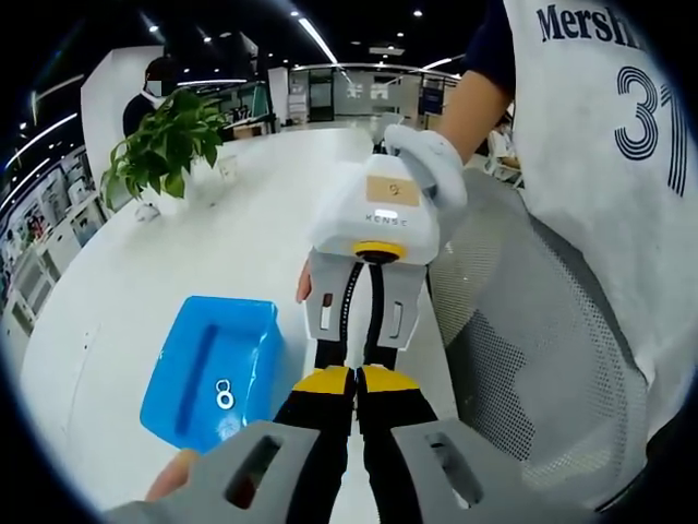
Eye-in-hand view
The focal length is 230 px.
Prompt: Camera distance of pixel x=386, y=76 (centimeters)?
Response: 435.9 centimeters.

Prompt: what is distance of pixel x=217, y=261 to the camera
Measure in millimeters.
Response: Roughly 350 millimeters from the viewpoint.

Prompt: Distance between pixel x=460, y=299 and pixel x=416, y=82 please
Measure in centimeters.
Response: Around 628.2 centimeters, point to point.

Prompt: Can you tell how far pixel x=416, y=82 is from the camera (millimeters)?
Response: Roughly 4325 millimeters from the viewpoint.

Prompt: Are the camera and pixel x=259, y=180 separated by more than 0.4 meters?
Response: Yes

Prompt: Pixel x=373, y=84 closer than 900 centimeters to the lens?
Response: Yes

